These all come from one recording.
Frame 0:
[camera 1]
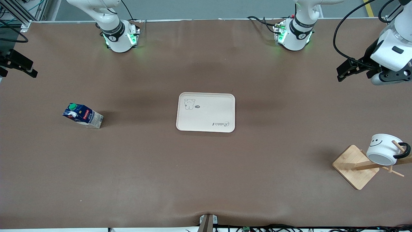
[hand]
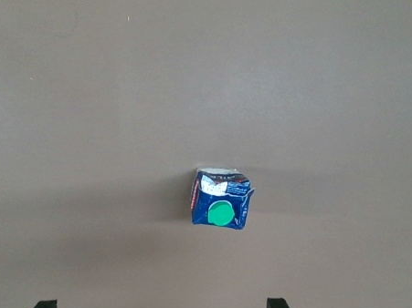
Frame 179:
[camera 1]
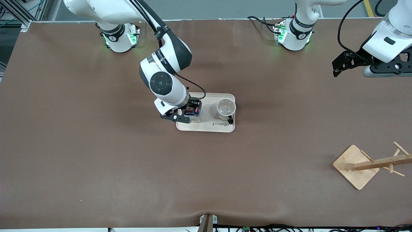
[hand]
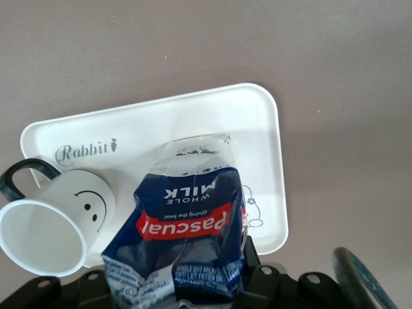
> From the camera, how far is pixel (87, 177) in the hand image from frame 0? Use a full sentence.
The camera is separated from pixel (87, 177) in the hand image from frame 0 by 63.8 cm.
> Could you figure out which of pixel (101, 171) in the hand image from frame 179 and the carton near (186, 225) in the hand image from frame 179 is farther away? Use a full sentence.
Out of pixel (101, 171) in the hand image from frame 179 and the carton near (186, 225) in the hand image from frame 179, the one further from the camera is pixel (101, 171) in the hand image from frame 179.
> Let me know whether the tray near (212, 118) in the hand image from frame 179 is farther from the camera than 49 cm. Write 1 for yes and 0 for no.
0
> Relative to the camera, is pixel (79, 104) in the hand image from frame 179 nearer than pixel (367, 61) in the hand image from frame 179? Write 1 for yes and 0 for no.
0
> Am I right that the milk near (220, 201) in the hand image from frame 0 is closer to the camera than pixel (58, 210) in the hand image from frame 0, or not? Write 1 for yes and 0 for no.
1
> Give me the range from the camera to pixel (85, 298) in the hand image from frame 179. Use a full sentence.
From the lens, pixel (85, 298) in the hand image from frame 179 is about 9.5 cm away.
